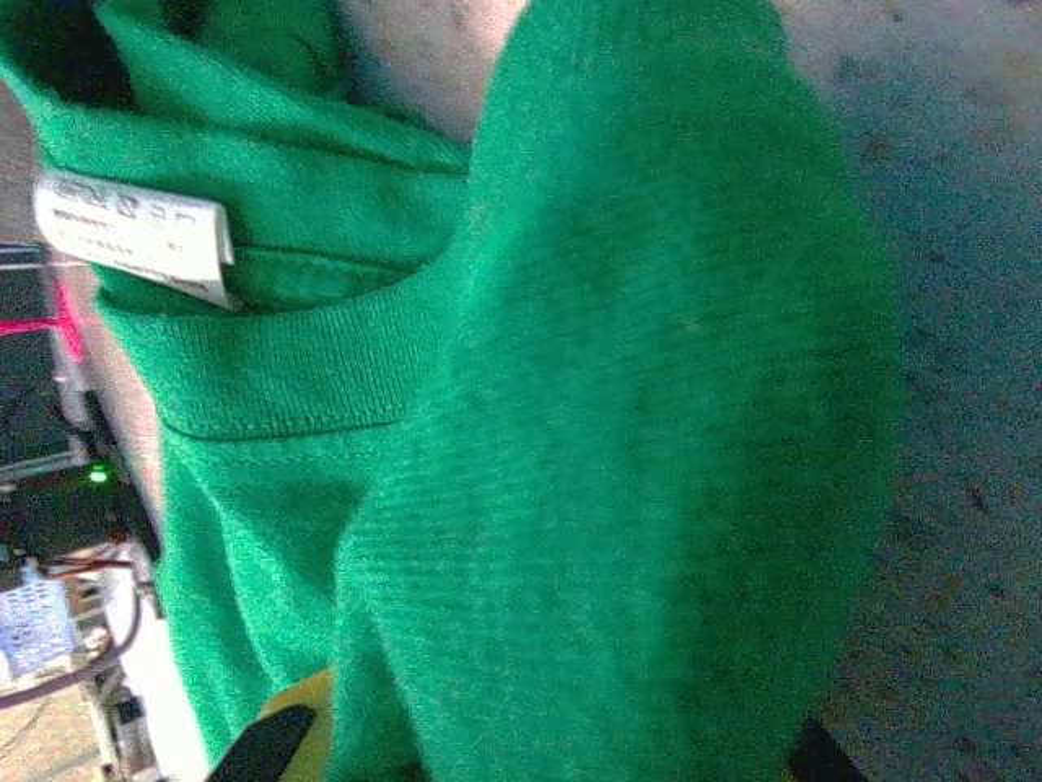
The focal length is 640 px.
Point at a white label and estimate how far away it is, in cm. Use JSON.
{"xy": [137, 235], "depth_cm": 10.2}
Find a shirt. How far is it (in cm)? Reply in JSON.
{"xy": [652, 458], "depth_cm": 4.8}
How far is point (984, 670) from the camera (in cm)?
6.3
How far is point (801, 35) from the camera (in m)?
0.063
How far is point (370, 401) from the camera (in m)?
0.106
